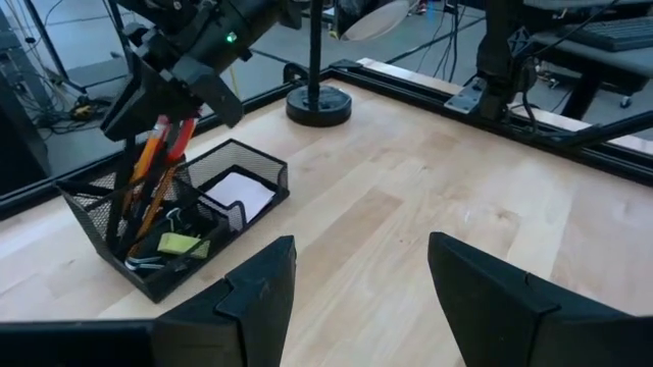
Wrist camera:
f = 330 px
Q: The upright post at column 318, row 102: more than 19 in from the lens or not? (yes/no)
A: Yes.
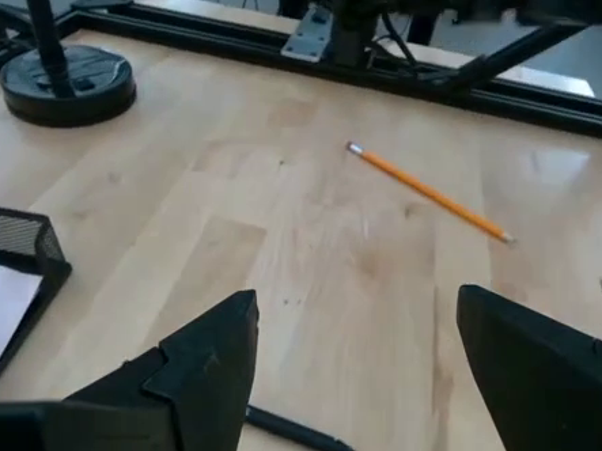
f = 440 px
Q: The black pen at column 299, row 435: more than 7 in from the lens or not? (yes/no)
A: Yes.
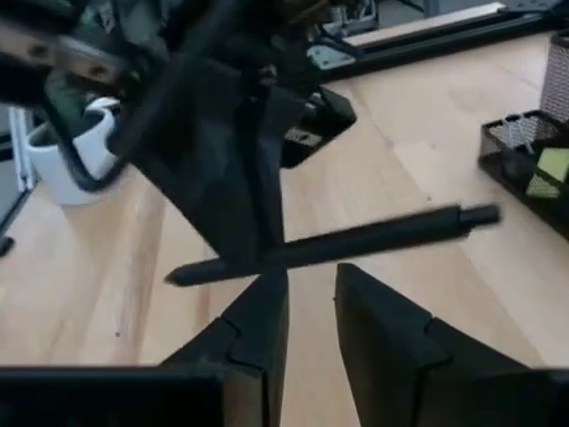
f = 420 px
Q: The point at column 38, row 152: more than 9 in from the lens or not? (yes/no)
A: Yes.
